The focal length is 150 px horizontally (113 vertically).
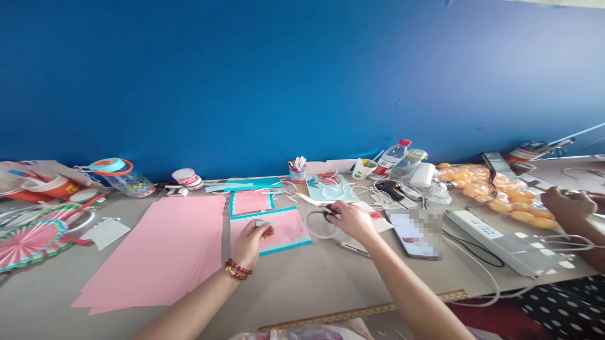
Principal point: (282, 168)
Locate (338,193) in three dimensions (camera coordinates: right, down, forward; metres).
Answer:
(0.207, 0.123, 0.544)

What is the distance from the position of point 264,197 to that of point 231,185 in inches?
5.66

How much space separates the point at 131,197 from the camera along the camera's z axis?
0.501 m

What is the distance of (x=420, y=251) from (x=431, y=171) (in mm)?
391

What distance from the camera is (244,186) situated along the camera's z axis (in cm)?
56.2

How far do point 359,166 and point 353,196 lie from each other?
15.7cm

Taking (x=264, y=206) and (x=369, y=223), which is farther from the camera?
(x=264, y=206)

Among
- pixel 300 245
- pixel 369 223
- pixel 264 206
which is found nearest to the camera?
pixel 369 223

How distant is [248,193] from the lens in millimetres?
534

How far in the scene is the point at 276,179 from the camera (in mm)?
608

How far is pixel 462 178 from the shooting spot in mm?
572

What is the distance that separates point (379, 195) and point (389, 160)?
17.9cm

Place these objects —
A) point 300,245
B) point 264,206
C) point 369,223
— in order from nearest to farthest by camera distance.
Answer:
point 369,223
point 300,245
point 264,206

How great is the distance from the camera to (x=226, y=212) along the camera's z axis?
470 mm

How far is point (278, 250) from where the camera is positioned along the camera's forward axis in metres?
0.378

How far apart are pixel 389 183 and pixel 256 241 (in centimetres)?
54.8

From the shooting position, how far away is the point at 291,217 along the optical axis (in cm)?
45.7

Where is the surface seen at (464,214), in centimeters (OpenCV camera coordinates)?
(57.4, 19.2, 46.3)

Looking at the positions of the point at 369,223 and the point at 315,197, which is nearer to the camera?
the point at 369,223

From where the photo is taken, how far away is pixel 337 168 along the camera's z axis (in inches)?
24.06

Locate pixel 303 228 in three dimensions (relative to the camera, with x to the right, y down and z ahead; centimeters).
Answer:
(6.1, 23.3, 42.8)

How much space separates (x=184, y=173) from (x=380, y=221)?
0.646 meters
